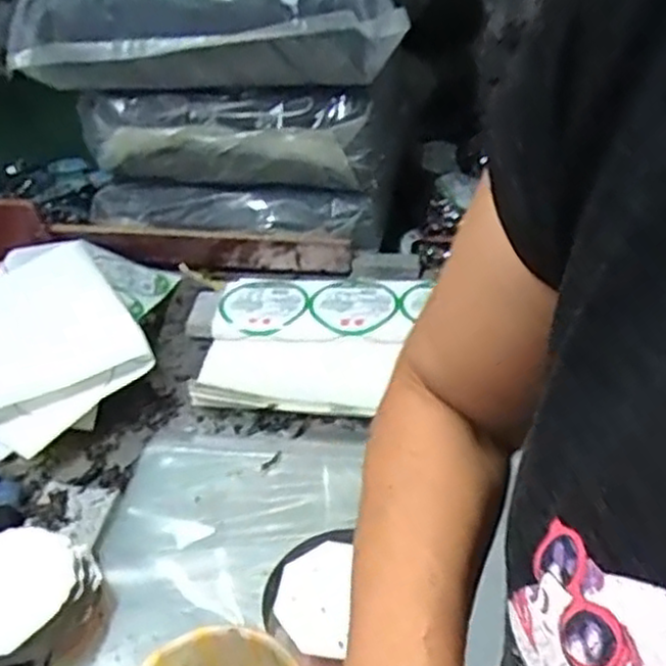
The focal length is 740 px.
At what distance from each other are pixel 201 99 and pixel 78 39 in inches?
9.17

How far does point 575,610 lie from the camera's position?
0.250 metres

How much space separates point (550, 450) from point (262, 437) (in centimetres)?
90.3

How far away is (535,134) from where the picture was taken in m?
0.265

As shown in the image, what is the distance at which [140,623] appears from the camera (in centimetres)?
87.1

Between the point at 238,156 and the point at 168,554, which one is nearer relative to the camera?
the point at 168,554

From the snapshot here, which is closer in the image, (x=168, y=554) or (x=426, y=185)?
(x=168, y=554)

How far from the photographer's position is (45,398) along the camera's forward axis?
112.2 centimetres

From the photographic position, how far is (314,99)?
1331 millimetres

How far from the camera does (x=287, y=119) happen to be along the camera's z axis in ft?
4.435

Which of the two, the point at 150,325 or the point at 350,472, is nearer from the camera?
the point at 350,472

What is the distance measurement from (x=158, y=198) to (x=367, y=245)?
1.427 feet

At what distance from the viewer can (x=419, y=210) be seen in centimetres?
163.7

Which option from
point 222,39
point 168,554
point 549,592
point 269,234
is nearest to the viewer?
point 549,592

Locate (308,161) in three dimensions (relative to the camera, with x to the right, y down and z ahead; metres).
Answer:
(-0.045, -0.326, 1.430)

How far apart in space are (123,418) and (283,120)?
599mm

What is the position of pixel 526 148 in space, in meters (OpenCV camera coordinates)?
(0.071, -0.068, 0.274)

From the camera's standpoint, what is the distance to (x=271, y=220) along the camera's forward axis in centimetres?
150.8

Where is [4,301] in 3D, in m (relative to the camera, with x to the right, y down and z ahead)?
(-0.661, -0.062, 1.513)

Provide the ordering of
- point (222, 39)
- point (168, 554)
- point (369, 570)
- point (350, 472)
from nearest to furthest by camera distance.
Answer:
point (369, 570)
point (168, 554)
point (350, 472)
point (222, 39)

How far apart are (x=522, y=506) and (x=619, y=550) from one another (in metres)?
0.055

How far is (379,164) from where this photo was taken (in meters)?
1.508

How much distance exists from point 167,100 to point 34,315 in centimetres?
55.4
